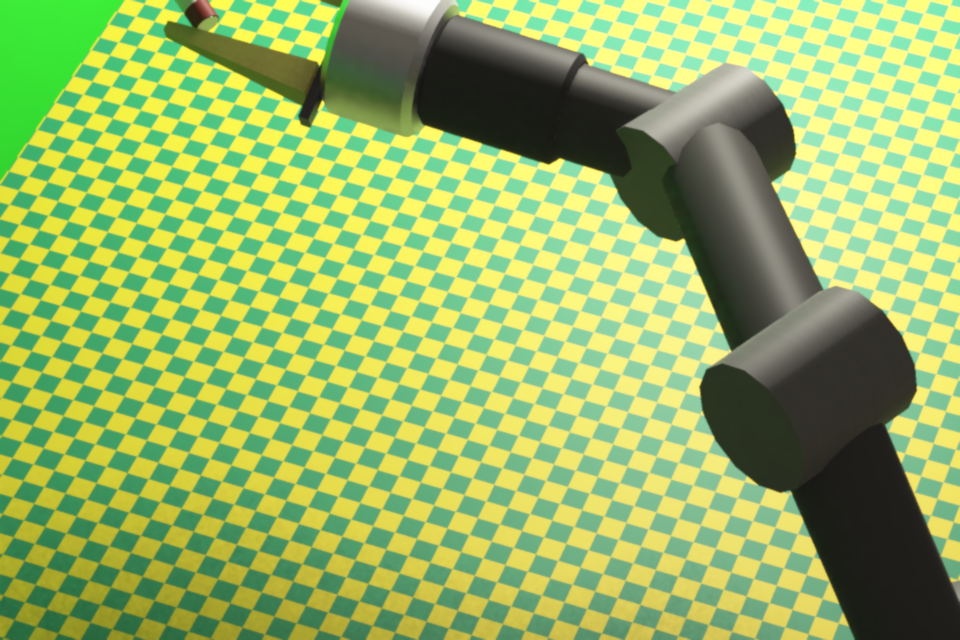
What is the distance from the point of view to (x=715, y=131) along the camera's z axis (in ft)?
5.610

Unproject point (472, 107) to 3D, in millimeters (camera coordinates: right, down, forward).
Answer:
(-4, -107, 1744)

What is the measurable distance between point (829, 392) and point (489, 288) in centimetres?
47.0

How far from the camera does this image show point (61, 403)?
1.880 meters

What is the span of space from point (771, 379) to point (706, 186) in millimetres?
196

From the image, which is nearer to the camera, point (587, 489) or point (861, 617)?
point (861, 617)

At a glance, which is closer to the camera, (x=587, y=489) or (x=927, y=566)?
(x=927, y=566)

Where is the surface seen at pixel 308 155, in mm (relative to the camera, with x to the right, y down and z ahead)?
(-100, -96, 2014)

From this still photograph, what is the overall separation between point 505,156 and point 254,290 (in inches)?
7.00

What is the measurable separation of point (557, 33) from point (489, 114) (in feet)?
1.161

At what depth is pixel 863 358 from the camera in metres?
1.507

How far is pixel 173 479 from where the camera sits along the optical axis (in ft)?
6.046

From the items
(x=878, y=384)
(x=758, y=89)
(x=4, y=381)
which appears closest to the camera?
(x=878, y=384)

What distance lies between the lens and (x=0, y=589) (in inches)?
70.51

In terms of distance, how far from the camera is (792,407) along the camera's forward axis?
148.7cm

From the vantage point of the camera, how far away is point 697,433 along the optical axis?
6.122 ft

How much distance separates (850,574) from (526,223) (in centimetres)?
49.1

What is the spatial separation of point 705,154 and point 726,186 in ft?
0.127

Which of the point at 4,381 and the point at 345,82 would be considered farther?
the point at 4,381

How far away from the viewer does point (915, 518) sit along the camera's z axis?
153.6cm

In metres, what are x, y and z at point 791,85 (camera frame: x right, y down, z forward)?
(0.185, -0.139, 2.056)

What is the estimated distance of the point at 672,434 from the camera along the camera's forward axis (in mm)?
1865

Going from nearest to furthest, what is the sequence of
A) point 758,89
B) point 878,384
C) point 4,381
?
point 878,384
point 758,89
point 4,381
